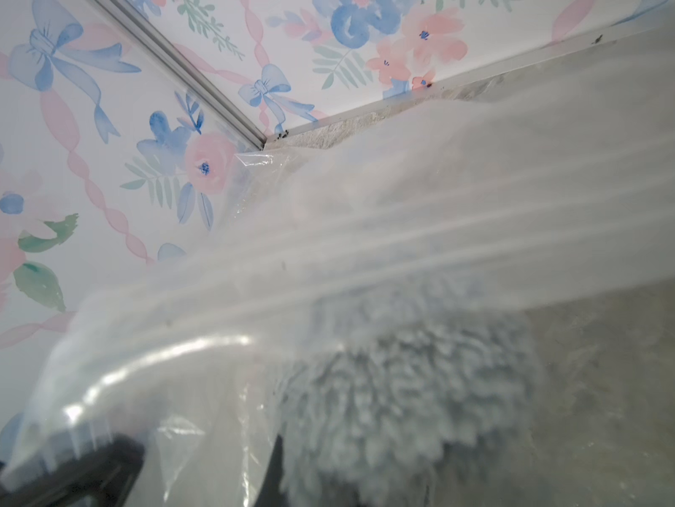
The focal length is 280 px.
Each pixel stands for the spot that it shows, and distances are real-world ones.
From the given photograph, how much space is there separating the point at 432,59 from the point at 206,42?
415 millimetres

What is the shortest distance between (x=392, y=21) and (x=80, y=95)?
52.6 centimetres

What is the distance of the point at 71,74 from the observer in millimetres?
447

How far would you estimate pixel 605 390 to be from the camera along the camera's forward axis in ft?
0.78

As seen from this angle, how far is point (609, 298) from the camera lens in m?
0.26

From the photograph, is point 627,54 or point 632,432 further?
point 627,54

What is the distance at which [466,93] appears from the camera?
423 millimetres

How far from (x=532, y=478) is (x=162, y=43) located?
0.81 metres

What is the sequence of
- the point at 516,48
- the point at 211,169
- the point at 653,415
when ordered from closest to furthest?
the point at 653,415 → the point at 516,48 → the point at 211,169

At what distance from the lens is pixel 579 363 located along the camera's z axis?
0.827 ft

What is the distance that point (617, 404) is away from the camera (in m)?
0.23

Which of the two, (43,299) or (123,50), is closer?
(43,299)

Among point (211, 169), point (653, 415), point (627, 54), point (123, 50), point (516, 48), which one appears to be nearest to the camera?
point (653, 415)

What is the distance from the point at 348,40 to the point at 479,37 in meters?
0.19

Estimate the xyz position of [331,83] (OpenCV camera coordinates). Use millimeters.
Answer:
(-13, -293, 528)

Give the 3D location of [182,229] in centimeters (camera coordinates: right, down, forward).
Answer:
(-34.8, -4.9, 60.9)

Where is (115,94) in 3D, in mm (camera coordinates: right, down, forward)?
(-413, -276, 498)

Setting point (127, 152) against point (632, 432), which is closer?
point (632, 432)

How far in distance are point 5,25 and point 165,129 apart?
0.788 ft

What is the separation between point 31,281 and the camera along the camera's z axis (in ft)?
1.36

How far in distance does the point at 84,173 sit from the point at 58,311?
0.737ft

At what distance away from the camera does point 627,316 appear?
0.25m

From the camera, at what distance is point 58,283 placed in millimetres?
441
